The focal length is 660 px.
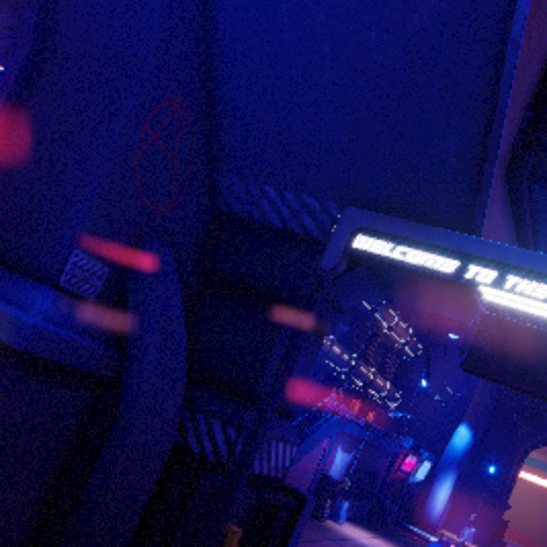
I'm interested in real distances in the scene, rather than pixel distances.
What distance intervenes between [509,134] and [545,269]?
2.35 m

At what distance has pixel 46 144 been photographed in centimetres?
1080

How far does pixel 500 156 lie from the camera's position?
971 centimetres

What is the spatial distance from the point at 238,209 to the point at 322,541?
55.1 feet

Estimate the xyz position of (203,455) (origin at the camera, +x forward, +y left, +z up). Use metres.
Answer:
(11.43, 1.28, -3.29)

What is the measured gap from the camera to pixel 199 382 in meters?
12.4

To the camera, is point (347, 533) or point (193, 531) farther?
point (347, 533)

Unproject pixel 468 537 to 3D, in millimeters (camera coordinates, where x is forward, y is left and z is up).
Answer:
(51679, -15014, -20896)

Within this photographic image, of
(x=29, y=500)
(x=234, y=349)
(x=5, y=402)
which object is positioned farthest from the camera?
(x=234, y=349)

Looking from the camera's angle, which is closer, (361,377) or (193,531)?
(193,531)

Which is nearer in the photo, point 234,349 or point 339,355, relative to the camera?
point 234,349

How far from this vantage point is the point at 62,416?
10.1 metres

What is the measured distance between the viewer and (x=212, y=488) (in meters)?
10.6

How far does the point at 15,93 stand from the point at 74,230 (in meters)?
3.18

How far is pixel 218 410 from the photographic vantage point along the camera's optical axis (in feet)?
38.2

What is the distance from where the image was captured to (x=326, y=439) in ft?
94.2

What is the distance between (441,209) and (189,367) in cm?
551

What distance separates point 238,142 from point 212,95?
94 cm

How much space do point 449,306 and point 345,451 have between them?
21179mm

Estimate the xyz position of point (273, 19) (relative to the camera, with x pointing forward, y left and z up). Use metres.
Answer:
(10.60, 0.06, 3.93)

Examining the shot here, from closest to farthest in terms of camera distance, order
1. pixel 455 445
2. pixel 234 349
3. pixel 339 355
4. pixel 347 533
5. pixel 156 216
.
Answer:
pixel 156 216, pixel 234 349, pixel 347 533, pixel 339 355, pixel 455 445

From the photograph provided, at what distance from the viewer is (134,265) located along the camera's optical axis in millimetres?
11080

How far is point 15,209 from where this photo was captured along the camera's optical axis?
10586 mm
